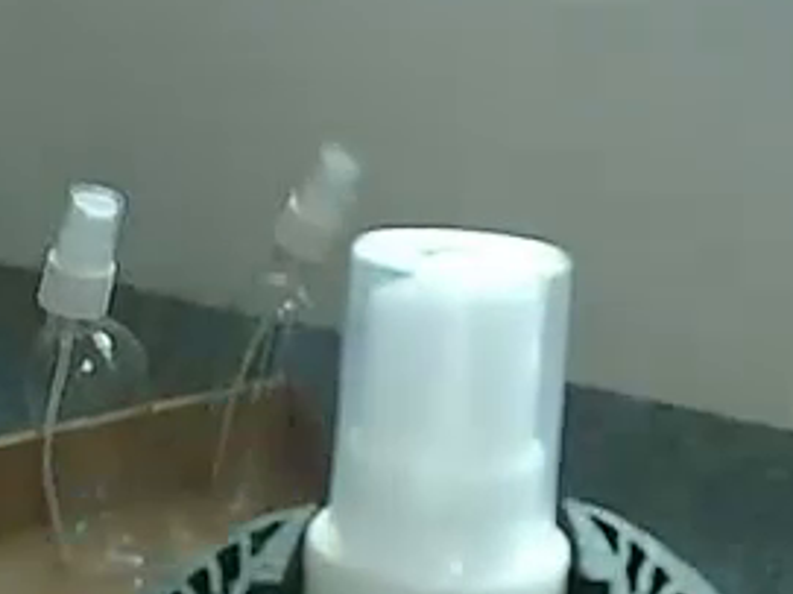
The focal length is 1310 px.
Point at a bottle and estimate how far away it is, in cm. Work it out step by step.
Location: (89, 367)
Edge pixels: (27, 377), (144, 379)
Size in pixels = sqrt((144 - 27)^2 + (379 - 377)^2) = 117 px
Real size: about 3.9 cm
Depth = focal length * real size / size in pixels = 1310 * 3.9 / 117 = 43.7 cm
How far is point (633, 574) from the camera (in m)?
0.120
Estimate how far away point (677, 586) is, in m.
0.111
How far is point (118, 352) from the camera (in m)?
0.453
